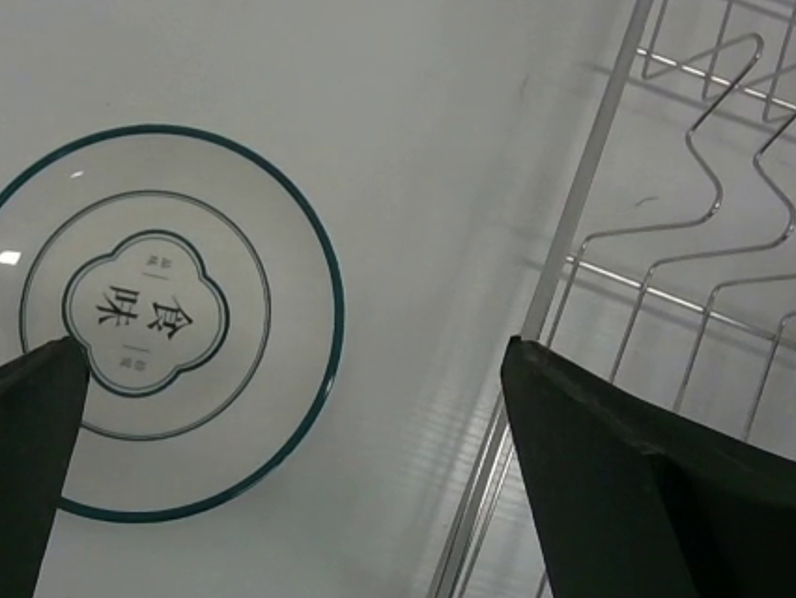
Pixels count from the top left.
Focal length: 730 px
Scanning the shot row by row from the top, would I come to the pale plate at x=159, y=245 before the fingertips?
yep
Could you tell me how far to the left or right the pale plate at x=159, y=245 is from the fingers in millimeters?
left 71 mm
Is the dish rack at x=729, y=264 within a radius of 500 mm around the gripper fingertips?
yep
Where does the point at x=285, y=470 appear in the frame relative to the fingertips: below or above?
below
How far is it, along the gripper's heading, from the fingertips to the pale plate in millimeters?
154 mm
